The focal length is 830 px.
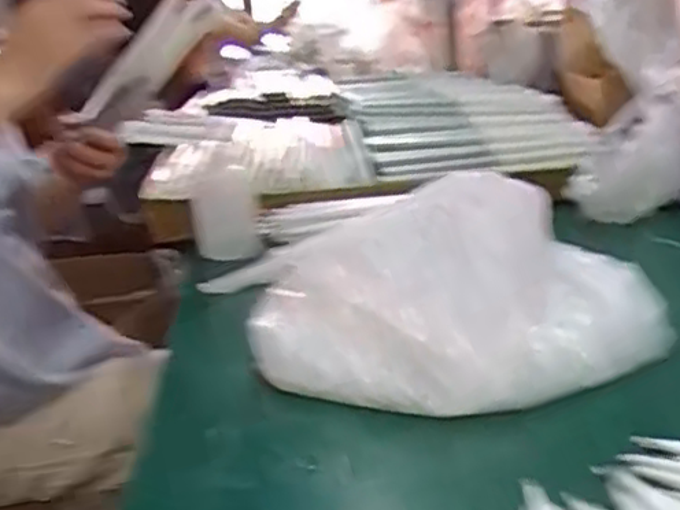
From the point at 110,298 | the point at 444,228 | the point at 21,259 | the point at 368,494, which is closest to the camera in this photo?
the point at 368,494

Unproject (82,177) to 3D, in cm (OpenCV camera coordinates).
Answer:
(-29.3, -8.8, 99.6)

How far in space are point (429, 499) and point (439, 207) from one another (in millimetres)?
228

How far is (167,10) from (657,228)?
55.8 cm

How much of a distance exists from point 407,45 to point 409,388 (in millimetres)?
1305

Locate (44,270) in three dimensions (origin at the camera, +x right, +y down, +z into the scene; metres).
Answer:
(-0.373, 0.022, 1.099)

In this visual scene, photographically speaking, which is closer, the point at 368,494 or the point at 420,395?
the point at 368,494

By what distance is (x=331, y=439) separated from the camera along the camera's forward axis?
1.626ft

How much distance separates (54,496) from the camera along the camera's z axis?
1.000m

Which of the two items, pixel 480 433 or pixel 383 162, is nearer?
pixel 480 433

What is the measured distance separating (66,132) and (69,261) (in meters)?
1.135

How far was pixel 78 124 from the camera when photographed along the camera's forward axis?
0.958 m

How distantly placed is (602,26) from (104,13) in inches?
22.04

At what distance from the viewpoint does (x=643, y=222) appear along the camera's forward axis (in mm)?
836

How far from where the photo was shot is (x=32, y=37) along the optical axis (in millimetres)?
834

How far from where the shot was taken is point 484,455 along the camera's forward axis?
0.468 metres

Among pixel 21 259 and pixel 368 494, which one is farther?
pixel 21 259

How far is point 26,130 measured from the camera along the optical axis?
1.099 meters

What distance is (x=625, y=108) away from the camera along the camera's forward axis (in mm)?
954

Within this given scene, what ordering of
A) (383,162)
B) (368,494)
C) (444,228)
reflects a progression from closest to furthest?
(368,494) < (444,228) < (383,162)

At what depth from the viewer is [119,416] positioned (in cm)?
98.9

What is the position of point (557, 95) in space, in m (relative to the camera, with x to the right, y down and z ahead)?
(0.296, -0.217, 1.112)

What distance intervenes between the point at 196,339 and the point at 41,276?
45.3cm
